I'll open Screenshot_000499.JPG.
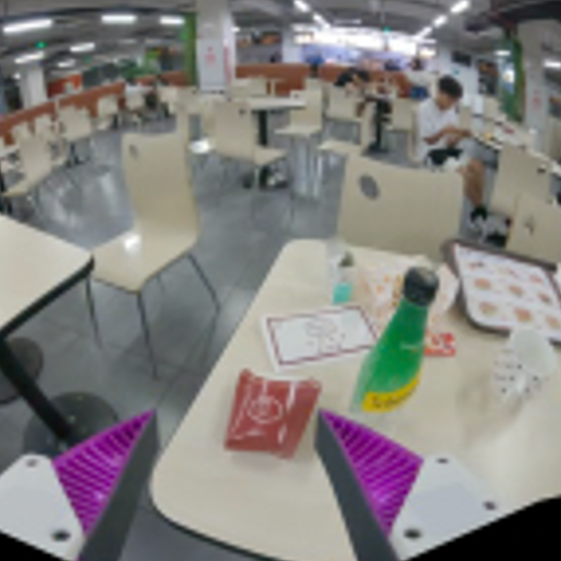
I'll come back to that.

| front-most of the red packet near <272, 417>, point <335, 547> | Point <335, 547>. |
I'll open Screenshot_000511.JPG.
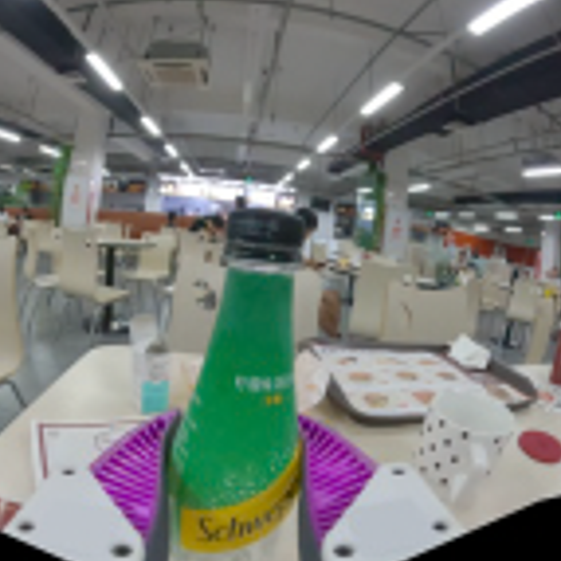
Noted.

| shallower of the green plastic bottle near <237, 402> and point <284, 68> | The green plastic bottle near <237, 402>. |
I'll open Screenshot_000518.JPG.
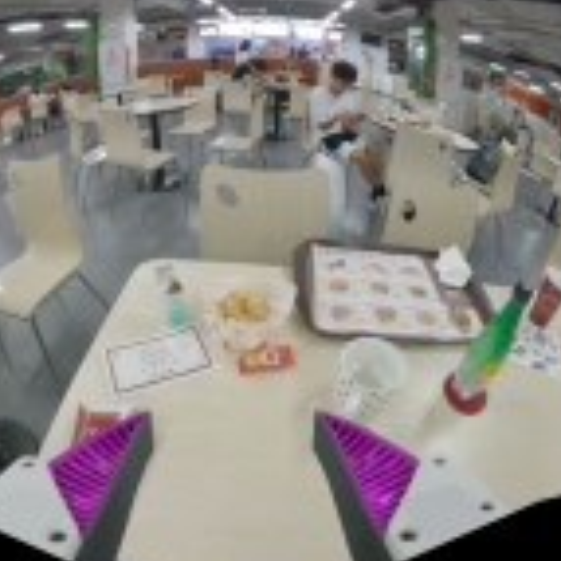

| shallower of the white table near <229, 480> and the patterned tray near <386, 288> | The white table. |
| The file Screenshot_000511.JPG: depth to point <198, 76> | 3.70 meters. |
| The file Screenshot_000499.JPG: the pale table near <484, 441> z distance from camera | 0.34 meters. |
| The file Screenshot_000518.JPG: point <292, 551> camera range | 0.29 meters. |
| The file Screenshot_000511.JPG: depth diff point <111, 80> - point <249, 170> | -4.07 meters. |
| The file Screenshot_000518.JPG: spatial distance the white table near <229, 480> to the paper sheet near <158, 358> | 0.23 meters. |
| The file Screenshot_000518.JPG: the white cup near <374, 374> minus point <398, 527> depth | 0.40 meters. |
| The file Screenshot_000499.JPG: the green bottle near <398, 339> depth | 0.30 meters. |
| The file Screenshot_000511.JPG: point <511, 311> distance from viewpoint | 3.35 meters. |
